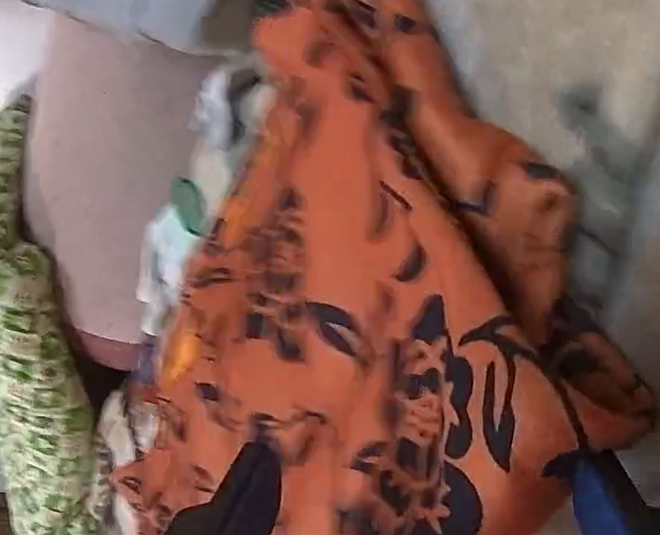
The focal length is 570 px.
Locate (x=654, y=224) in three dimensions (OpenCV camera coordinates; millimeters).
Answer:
(65, -10, 102)

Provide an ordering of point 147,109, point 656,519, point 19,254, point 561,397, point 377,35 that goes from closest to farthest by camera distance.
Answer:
point 656,519 < point 561,397 < point 377,35 < point 147,109 < point 19,254

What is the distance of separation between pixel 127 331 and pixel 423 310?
556 millimetres

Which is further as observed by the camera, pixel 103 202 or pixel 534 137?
pixel 103 202

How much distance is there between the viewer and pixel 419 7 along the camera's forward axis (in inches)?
7.42

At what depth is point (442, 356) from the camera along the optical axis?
0.127 meters

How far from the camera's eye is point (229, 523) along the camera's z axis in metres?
0.086

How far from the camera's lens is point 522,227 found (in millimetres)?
129

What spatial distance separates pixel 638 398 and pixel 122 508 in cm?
76.5

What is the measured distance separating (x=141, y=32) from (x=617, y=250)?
0.276 metres

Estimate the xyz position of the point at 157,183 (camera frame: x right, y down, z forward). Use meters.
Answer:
(-0.159, -0.077, 0.503)

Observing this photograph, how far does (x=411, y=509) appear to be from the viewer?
0.127 metres

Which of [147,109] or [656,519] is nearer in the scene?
[656,519]

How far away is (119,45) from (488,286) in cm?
41.9

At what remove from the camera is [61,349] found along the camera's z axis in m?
0.618

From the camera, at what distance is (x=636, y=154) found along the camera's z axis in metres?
0.108

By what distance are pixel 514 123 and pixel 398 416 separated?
0.085 meters

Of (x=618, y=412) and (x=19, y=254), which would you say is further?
(x=19, y=254)

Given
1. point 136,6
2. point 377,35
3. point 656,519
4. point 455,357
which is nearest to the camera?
point 656,519

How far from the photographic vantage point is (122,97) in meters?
0.457

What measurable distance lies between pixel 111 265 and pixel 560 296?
52.6 centimetres

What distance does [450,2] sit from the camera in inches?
7.09

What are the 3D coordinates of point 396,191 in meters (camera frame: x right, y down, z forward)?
(0.018, -0.021, 0.154)
